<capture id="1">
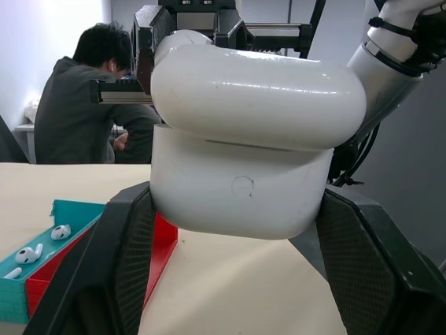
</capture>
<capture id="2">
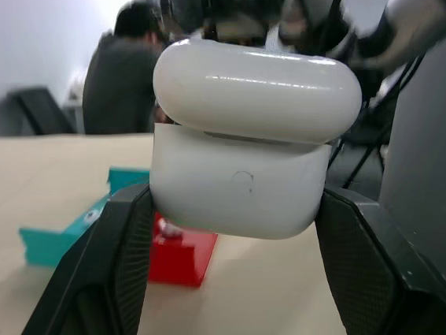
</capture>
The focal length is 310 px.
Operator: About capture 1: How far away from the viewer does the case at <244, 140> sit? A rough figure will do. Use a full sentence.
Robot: The distance from the camera to the case at <244, 140> is 3 in.
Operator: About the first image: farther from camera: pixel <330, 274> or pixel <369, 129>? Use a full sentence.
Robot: Measured from the camera, the farther of pixel <330, 274> and pixel <369, 129> is pixel <369, 129>.
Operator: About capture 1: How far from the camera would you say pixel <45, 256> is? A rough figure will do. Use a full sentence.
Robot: The estimated depth of pixel <45, 256> from the camera is 12 in.
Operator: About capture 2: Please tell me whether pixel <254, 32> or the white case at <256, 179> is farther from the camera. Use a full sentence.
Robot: Of the pair pixel <254, 32> and the white case at <256, 179>, the one farther out is pixel <254, 32>.
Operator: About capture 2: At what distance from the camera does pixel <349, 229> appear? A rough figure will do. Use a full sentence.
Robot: Along the camera's viewing axis, pixel <349, 229> is 3 in out.
